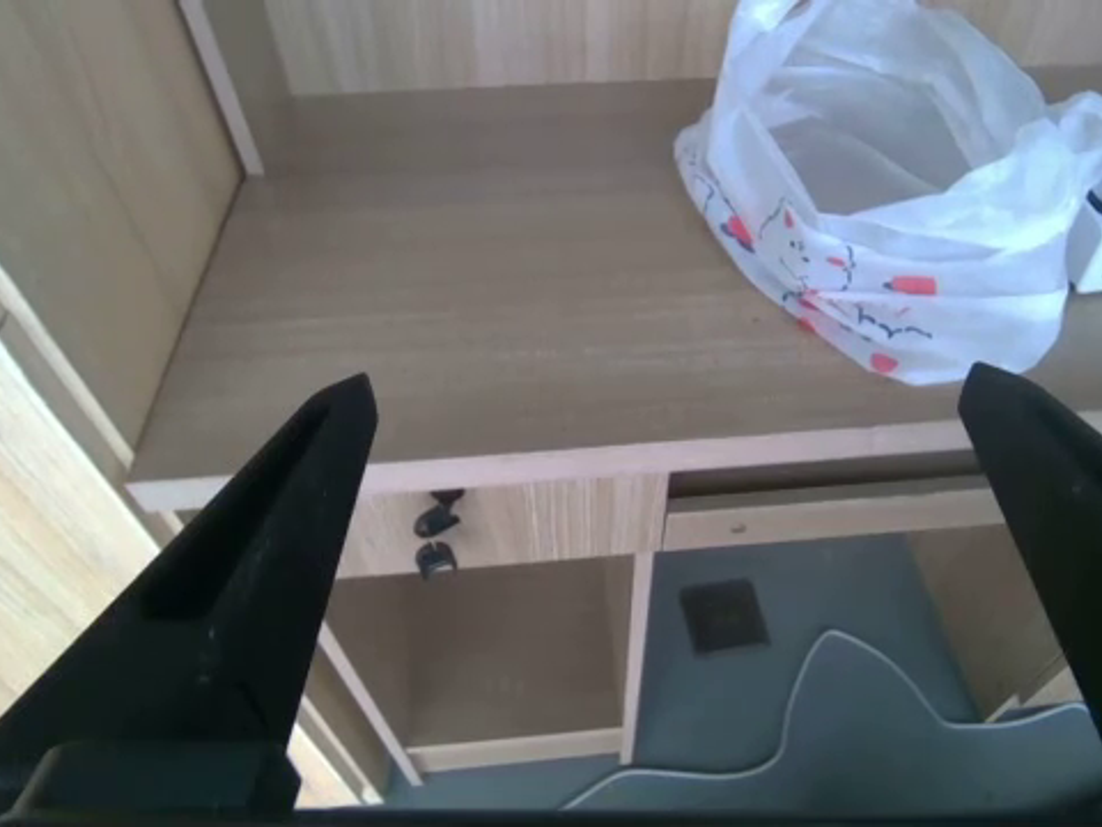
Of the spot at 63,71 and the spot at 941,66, the spot at 941,66 is lower.
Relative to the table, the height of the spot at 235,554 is 26.9 cm.
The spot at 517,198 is 0.0 cm above the table.
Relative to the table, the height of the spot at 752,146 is 9.0 cm.
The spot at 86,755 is 28.1 cm above the table.
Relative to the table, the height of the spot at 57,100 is 15.8 cm.
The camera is 35.0 cm above the table.
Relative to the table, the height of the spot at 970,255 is 10.3 cm.
